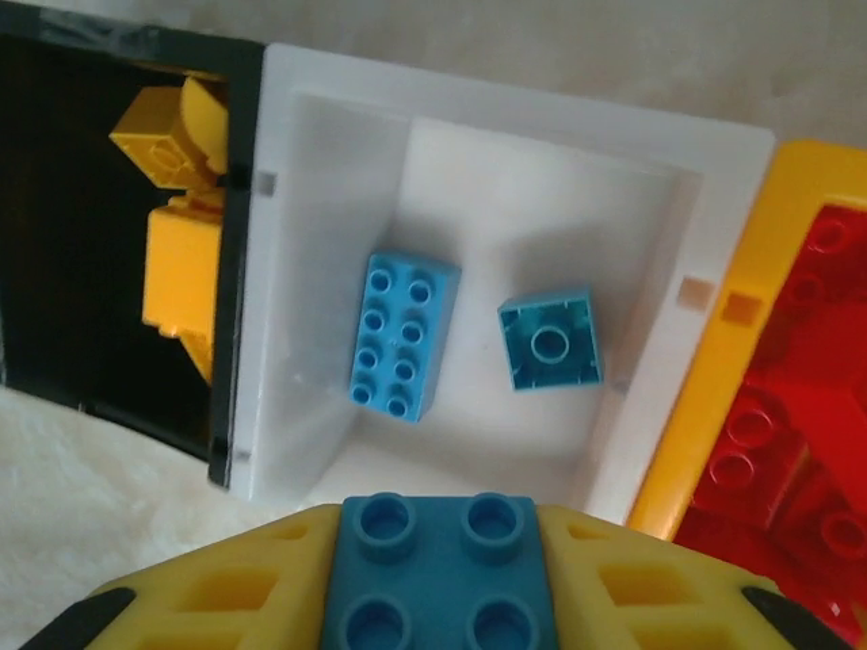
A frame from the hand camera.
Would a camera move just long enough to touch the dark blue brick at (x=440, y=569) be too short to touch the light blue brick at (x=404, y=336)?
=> Yes.
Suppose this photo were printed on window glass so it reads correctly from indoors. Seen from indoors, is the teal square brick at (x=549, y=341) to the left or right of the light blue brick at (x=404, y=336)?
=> Right.
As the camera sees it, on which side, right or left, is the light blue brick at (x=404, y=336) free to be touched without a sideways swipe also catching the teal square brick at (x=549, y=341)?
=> Left.
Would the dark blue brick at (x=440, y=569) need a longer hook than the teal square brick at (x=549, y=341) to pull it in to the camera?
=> No.
